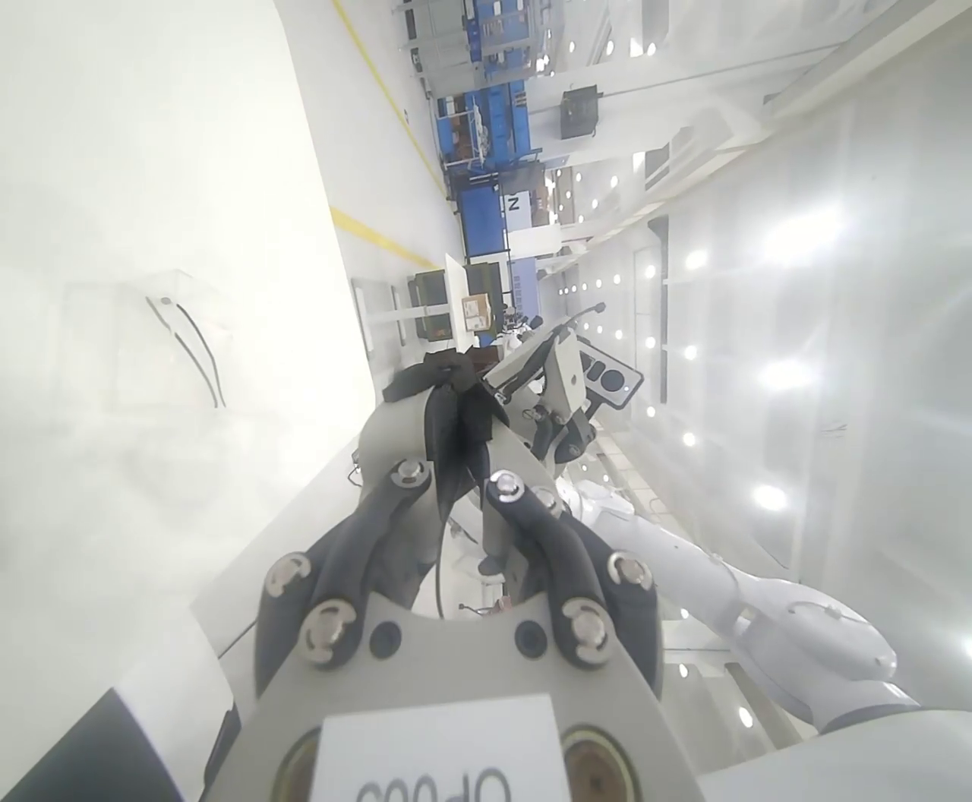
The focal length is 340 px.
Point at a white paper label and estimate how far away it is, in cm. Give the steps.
Pixel: (494, 750)
Edge pixels: (319, 748), (560, 748)
Apparent size = 560 - 319 = 241 px
Actual size: about 3.3 cm
Depth = focal length * actual size / apparent size = 340 * 3.3 / 241 = 4.7 cm
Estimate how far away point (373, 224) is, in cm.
246.0
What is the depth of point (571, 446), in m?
0.201
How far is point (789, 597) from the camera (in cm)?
41.4
